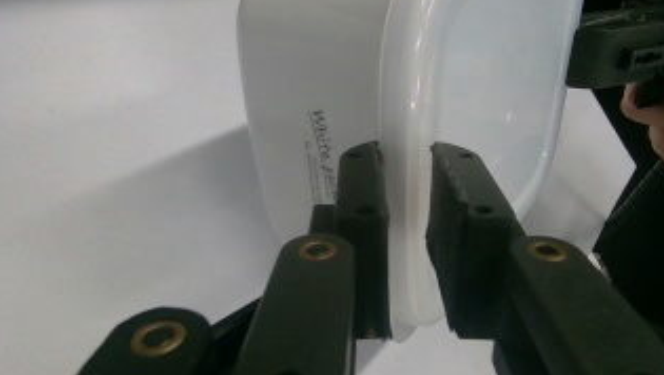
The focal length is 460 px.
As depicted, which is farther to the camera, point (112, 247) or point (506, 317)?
point (112, 247)

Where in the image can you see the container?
[456, 57]

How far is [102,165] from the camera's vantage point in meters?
0.169

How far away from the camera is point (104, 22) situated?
0.189m

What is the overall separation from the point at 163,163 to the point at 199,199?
1.9 cm

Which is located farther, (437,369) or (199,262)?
(437,369)

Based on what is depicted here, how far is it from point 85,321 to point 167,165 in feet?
0.203

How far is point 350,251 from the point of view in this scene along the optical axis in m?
0.073

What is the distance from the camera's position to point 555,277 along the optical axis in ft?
0.213

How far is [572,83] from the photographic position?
0.189 m

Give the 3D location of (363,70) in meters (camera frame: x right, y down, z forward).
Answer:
(0.008, -0.029, 0.115)

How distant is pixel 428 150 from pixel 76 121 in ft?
0.418

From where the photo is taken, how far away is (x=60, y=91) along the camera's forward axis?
0.559ft

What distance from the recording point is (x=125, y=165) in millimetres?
174

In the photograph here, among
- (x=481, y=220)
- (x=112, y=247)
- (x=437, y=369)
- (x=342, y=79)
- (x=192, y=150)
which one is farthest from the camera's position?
(x=437, y=369)

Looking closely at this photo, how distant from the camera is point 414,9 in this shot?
10.3 centimetres

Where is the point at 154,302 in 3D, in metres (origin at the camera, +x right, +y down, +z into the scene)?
(-0.060, 0.039, 0.162)

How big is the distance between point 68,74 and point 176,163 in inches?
1.86
